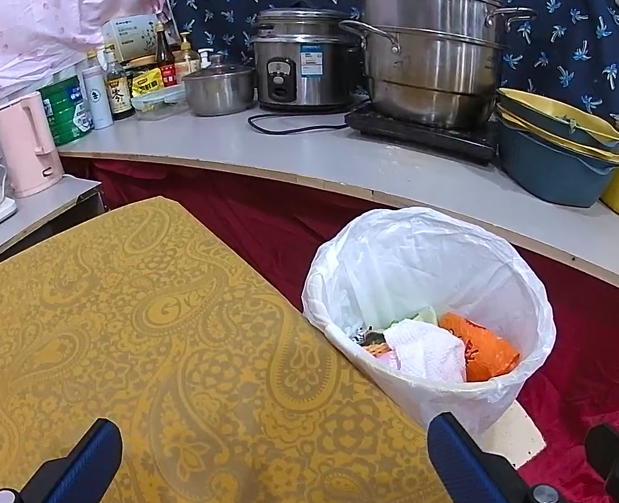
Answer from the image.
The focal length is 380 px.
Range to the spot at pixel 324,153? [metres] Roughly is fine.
0.62
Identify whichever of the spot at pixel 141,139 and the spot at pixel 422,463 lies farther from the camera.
spot at pixel 141,139
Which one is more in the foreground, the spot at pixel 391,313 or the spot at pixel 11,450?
spot at pixel 11,450
